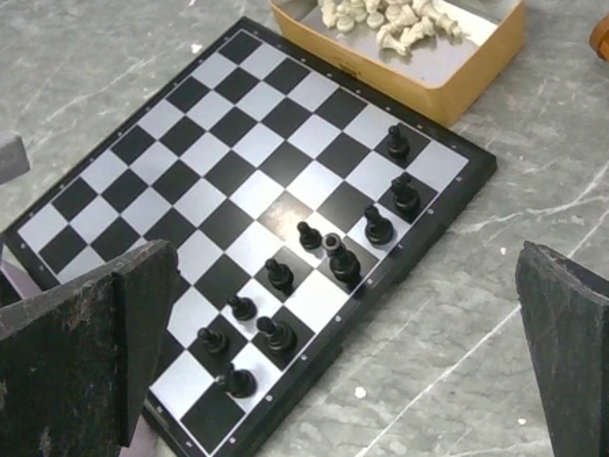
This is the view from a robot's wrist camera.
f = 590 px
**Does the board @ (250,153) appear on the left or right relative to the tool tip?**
Left.

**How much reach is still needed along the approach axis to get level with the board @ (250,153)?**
Approximately 23.4 cm.

